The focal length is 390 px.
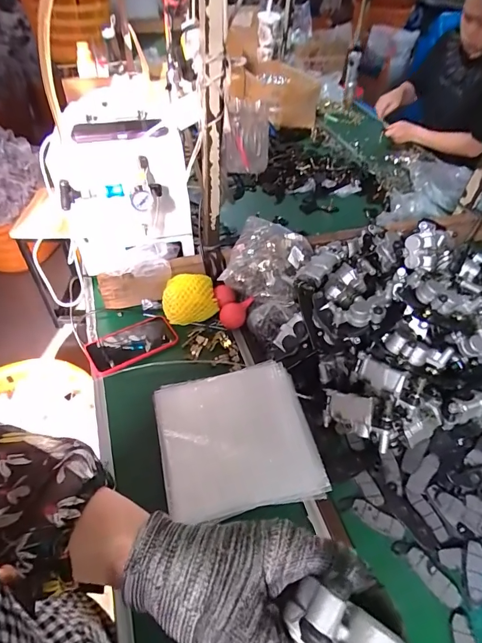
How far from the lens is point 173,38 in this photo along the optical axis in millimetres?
980

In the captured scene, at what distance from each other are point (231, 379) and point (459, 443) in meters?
0.368

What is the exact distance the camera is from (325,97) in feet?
5.114

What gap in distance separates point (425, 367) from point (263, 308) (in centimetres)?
29.4

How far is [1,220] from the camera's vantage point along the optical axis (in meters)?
1.721

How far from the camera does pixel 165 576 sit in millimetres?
203

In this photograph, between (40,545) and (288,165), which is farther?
(288,165)

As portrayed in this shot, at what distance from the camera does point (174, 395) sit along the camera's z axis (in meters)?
0.622

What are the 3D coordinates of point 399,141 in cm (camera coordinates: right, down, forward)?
(57.6, -65.2, 142.4)

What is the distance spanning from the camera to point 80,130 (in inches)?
27.59

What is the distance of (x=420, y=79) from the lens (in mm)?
1474

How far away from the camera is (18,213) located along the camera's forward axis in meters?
1.720

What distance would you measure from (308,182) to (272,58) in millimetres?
897

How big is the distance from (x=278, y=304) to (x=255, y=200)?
502mm

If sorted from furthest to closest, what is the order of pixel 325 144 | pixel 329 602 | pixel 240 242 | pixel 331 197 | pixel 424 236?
pixel 325 144, pixel 331 197, pixel 240 242, pixel 424 236, pixel 329 602

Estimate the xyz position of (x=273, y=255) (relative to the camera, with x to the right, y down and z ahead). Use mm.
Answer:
(64, -131, 784)

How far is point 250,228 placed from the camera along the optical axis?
2.691 feet

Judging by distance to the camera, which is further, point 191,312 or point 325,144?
point 325,144

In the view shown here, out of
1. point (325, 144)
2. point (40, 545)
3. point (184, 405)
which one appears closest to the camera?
point (40, 545)

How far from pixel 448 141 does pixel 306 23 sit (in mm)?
940

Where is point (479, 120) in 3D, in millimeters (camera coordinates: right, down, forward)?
(774, -653, 1273)

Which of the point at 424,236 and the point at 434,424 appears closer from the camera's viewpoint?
the point at 434,424

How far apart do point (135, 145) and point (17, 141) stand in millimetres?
1549
